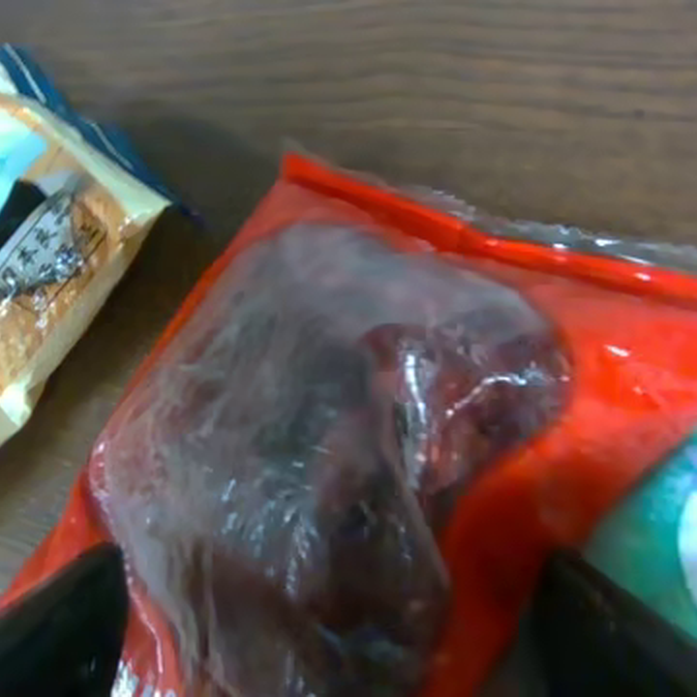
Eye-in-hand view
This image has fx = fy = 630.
Is the robot's tool lined up with the red bag near (x=459, y=417), allowing 2 cm of error? (Y/N) -> N.
